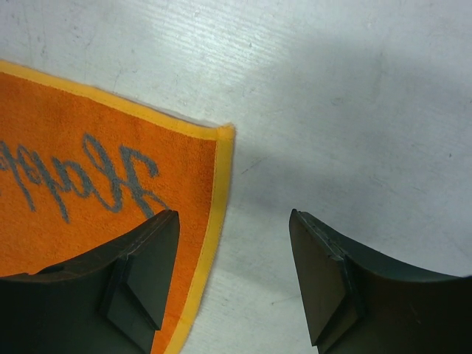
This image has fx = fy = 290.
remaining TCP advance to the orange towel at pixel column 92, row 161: 5.0cm
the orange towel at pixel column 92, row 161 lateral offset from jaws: Left by 9.2cm
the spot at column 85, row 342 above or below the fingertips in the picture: Below
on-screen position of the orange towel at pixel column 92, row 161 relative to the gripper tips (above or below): Above
